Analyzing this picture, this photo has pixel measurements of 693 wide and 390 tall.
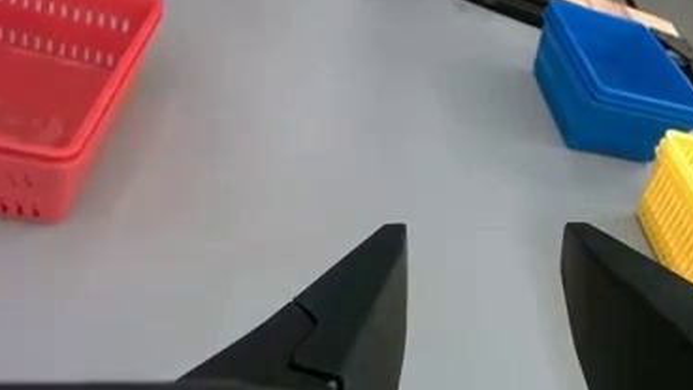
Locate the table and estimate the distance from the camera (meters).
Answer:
(315, 100), 0.458 meters

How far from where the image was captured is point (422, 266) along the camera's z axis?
1.206 feet

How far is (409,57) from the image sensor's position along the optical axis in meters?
0.538

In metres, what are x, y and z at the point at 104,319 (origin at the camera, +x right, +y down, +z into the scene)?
(-0.107, 0.055, 0.301)

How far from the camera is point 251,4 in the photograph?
1.751 ft

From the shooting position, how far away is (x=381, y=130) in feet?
1.482

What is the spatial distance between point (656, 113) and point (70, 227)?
0.410m

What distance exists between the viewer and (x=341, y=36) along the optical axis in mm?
533

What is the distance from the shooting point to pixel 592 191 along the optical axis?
1.519ft

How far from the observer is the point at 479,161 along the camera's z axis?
17.94 inches

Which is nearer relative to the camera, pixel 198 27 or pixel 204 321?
pixel 204 321

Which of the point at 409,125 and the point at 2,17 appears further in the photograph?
the point at 409,125

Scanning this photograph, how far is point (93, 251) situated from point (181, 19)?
0.231 m

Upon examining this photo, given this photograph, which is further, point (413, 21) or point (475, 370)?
point (413, 21)

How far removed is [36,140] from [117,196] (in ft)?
0.184

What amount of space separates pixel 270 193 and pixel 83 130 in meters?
0.114

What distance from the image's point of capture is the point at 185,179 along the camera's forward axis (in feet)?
1.225

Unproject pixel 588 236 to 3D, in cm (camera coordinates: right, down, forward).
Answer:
(3.8, 0.7, 9.3)
